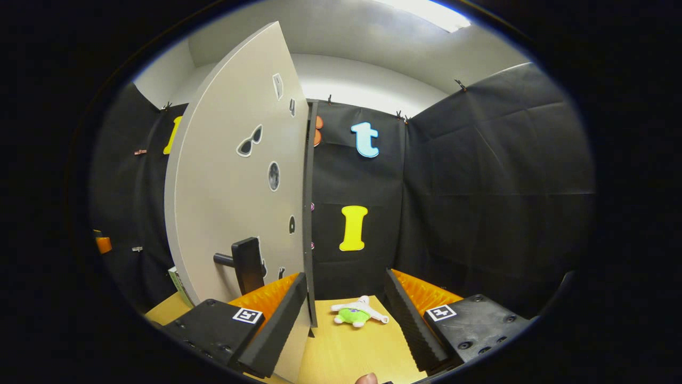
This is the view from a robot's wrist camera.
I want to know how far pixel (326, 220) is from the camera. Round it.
Roughly 101 cm from the viewpoint.
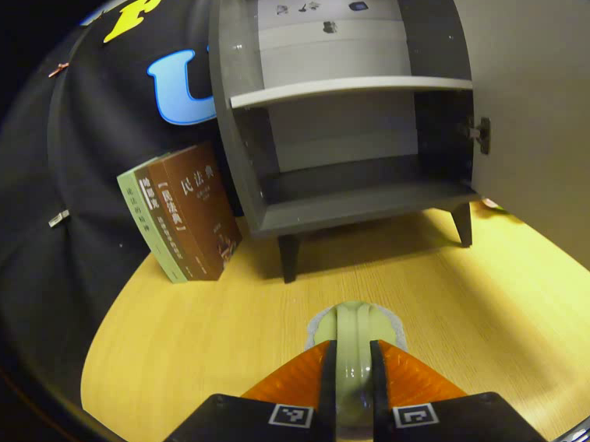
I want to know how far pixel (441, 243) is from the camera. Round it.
Roughly 41 cm from the viewpoint.
